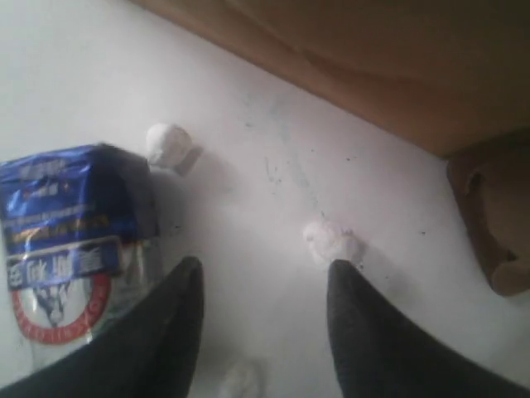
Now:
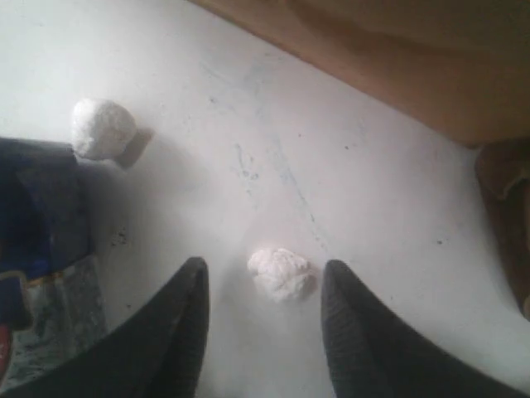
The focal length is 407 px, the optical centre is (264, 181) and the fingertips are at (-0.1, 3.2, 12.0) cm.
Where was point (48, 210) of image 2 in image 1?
[134, 198]
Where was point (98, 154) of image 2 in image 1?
[165, 163]
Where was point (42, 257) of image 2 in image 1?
[131, 228]
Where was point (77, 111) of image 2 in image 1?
[151, 130]
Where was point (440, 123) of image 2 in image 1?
[420, 139]
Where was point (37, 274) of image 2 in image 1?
[127, 240]
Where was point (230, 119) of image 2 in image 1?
[260, 139]
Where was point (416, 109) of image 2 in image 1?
[399, 128]
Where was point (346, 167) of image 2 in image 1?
[349, 173]
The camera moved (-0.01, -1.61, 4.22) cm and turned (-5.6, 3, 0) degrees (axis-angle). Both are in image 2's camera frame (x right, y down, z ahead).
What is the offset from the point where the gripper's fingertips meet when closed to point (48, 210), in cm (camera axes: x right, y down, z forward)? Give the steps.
Match in image 1: (134, 198)
Lens distortion: small
With the camera's turn undone = (134, 198) rotated by (5.6, -3, 0) degrees = (110, 158)
Disparity in x = 110 - 48 = 62 px
Pixels from centre = 110 - 264 = -154 px
Depth = (focal length * move right - pixels from centre * move ahead) / disparity = (407 * (-0.01) - (-154) * 4.22) / 62 = (-4.07 - (-649.88)) / 62 = 645.81 / 62 = 10.4 cm
Right of the camera = (x - centre x) * depth / focal length = (48 - 264) * 10.4 / 407 = -5.5 cm
Down from the camera = (y - centre y) * depth / focal length = (210 - 181) * 10.4 / 407 = 0.7 cm
Offset = (right, down, depth) - fingertips = (-5.5, 0.7, 10.4) - (-0.1, 3.2, 12.0) = (-5.4, -2.5, -1.6) cm
Between the fingers? no
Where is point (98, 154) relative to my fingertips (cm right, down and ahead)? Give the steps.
Match in image 1: (165, 163)
Lens distortion: small
With the camera's turn undone = (165, 163) rotated by (5.6, -3, 0) degrees = (141, 122)
Disparity in x = 141 - 98 = 43 px
Pixels from centre = 141 - 264 = -123 px
Depth = (focal length * move right - pixels from centre * move ahead) / disparity = (407 * (-0.01) - (-123) * 4.22) / 43 = (-4.07 - (-519.06)) / 43 = 514.99 / 43 = 12.0 cm
Right of the camera = (x - centre x) * depth / focal length = (98 - 264) * 12.0 / 407 = -4.9 cm
Down from the camera = (y - centre y) * depth / focal length = (154 - 181) * 12.0 / 407 = -0.8 cm
Offset = (right, down, depth) - fingertips = (-4.9, -0.8, 12.0) - (-0.1, 3.2, 12.0) = (-4.8, -4.0, 0.0) cm
Between the fingers? no
